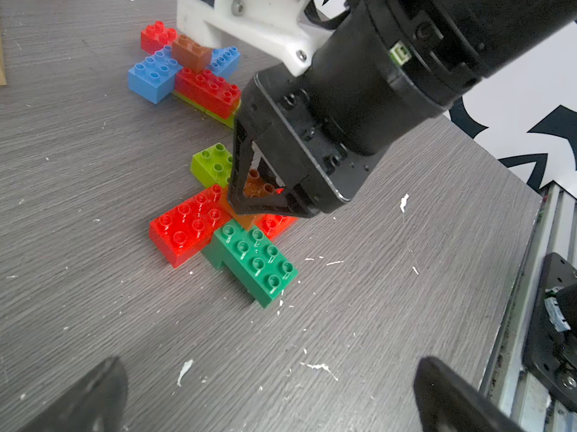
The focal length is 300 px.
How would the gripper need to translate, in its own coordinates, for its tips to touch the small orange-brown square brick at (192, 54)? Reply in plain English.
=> Move 0.076 m left, 0.077 m up and 0.284 m forward.
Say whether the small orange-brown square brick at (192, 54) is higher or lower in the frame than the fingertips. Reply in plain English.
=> In the frame, the small orange-brown square brick at (192, 54) appears higher than the fingertips.
